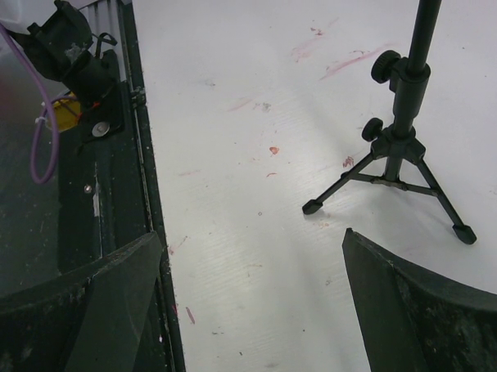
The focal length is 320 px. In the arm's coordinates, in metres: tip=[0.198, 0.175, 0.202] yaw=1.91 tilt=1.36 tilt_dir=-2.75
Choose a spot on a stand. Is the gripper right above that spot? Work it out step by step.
Stand: pixel (395, 143)
Spot straight below the gripper: (301, 306)
Gap right in the image ≈ 0.096 m
Gap up in the image ≈ 0.108 m
Image right, in the arm's axes = (cos(yaw), sin(yaw)) = (cos(1.91), sin(1.91)) = (-0.333, 0.943)
Image up, in the arm's axes = (-sin(yaw), cos(yaw)) = (-0.943, -0.333)
Move = gap right · image right + gap up · image up = 0.096 · (-0.333, 0.943) + 0.108 · (-0.943, -0.333) = (-0.134, 0.055) m
New position = tip + move = (0.198, 0.175) + (-0.134, 0.055) = (0.064, 0.230) m
Length of the move = √((-0.134)² + 0.055²) = 0.145 m
Lined up (within 0.02 m)? 0.145 ≥ 0.02, so no
